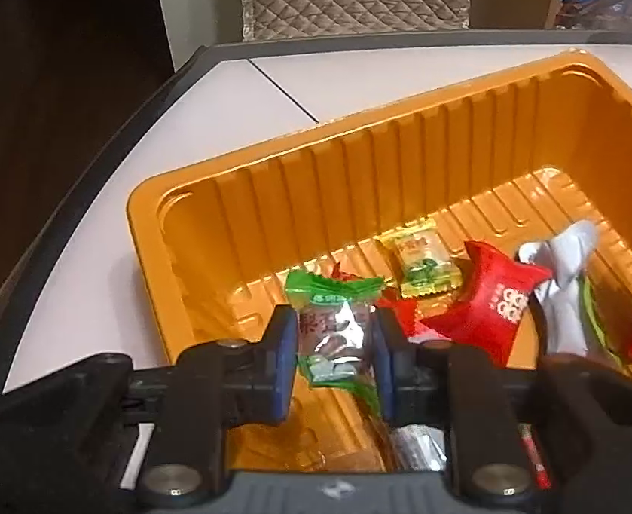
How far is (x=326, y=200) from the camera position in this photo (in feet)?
0.91

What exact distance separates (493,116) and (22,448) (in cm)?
27.8

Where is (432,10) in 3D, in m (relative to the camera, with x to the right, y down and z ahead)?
(0.221, -0.466, 0.983)

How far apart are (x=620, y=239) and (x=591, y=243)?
5.4 cm

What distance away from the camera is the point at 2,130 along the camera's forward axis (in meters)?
1.43

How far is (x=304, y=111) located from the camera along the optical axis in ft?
1.20

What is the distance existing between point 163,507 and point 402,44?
40.5 cm

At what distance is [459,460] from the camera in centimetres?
6.8

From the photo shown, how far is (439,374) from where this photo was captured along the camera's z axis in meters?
0.10

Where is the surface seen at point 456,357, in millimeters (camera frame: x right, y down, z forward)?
(26, 19, 101)

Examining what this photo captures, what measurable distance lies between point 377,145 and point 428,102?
0.04m

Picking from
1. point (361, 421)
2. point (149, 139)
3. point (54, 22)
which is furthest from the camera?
point (54, 22)

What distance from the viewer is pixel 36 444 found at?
0.07m

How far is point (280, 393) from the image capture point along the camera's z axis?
0.349ft

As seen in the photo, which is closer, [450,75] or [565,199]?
[565,199]

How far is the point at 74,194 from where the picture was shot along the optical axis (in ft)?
1.08

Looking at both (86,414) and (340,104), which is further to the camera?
(340,104)

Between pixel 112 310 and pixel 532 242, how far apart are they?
8.91 inches

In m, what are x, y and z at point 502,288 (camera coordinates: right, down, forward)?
(0.085, 0.016, 0.248)

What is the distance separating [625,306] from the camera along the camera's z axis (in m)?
0.27

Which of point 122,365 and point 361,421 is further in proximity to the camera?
point 361,421

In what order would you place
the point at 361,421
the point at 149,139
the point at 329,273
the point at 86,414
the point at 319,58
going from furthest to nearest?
the point at 319,58 → the point at 149,139 → the point at 329,273 → the point at 361,421 → the point at 86,414

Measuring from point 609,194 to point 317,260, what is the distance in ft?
0.57
